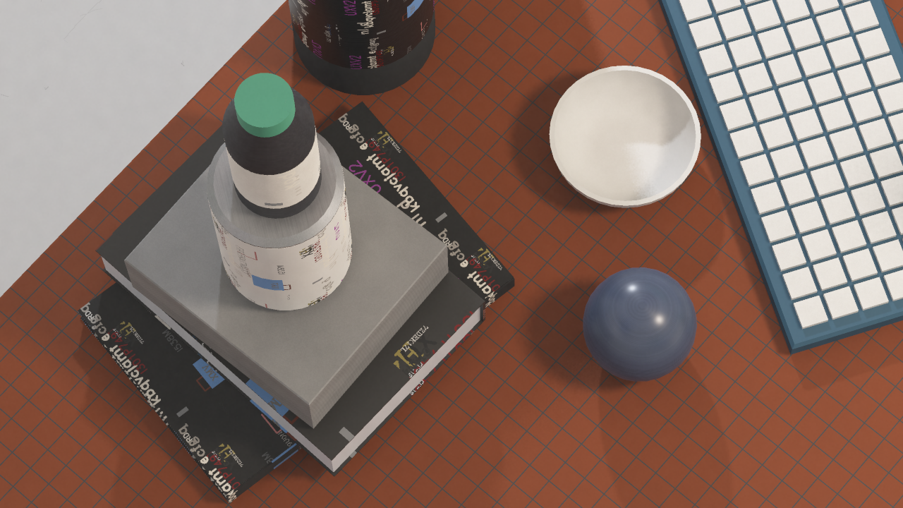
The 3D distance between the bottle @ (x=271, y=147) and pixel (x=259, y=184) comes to 0.04 meters.
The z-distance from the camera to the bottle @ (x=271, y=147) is 1.56 meters.
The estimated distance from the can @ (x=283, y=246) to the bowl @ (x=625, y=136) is 0.31 meters.
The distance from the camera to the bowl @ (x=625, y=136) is 1.87 meters.
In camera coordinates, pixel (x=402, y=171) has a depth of 1.85 meters.
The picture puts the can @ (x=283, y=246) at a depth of 1.64 meters.
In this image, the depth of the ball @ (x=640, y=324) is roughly 1.77 meters.
